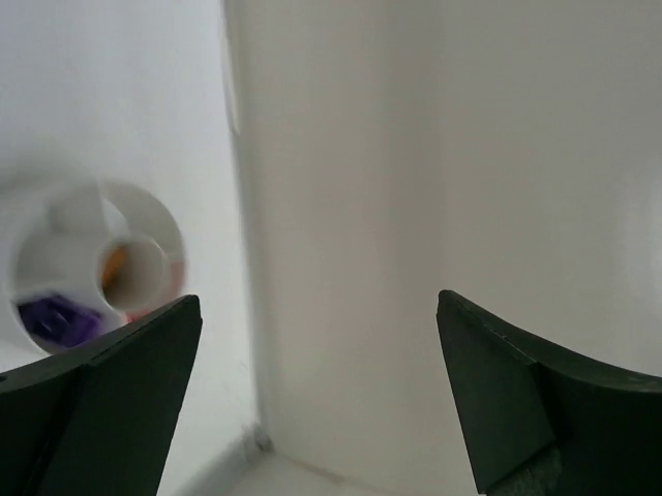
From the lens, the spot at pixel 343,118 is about 20.6 inches away.
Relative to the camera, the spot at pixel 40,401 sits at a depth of 2.7 inches.
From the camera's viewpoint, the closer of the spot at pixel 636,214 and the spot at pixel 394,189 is the spot at pixel 636,214.
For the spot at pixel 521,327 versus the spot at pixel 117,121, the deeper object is the spot at pixel 521,327.
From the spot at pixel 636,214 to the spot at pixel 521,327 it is 6.5 inches.
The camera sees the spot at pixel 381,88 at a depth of 19.4 inches.
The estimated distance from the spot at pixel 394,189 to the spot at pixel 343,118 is 4.5 inches.
